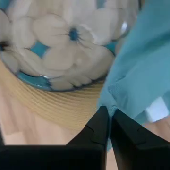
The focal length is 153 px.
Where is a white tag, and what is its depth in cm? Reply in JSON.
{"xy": [158, 108], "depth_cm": 19.8}
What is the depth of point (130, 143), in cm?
6.2
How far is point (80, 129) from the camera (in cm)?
22.3
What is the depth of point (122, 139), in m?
0.073
